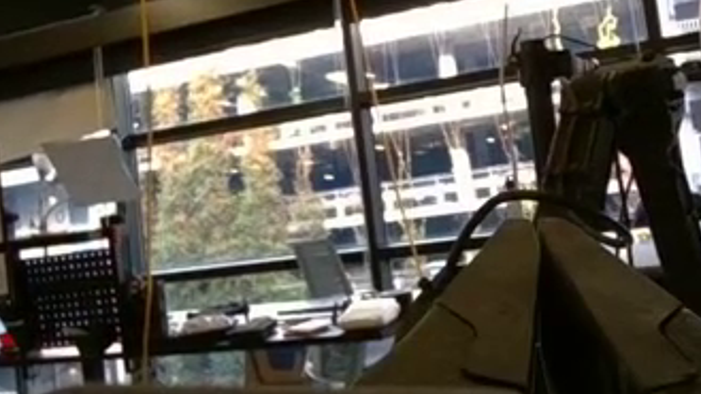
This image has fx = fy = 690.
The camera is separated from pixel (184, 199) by 143.0in.
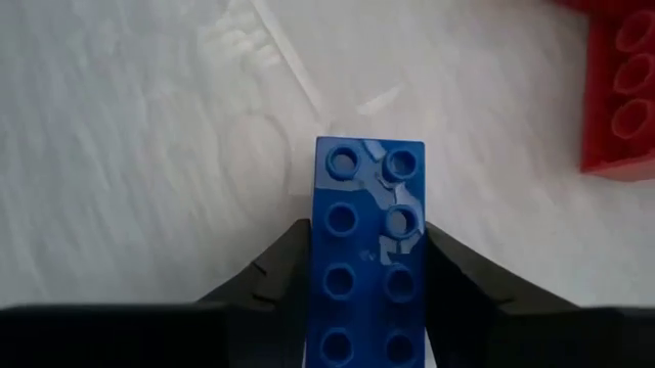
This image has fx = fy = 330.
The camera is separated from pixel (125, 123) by 4.0in.
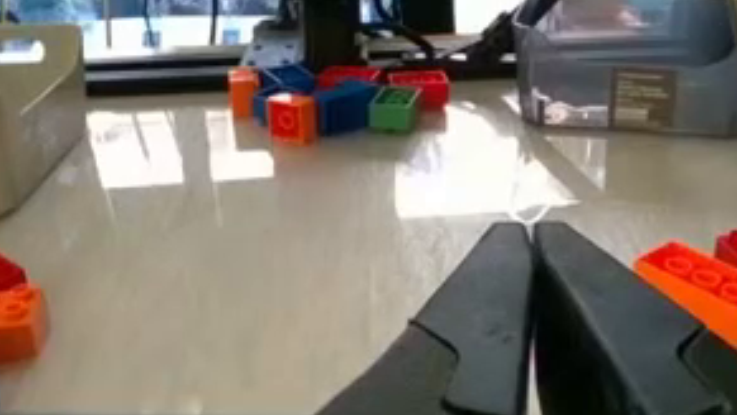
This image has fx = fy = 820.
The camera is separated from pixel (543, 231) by 4.0in.
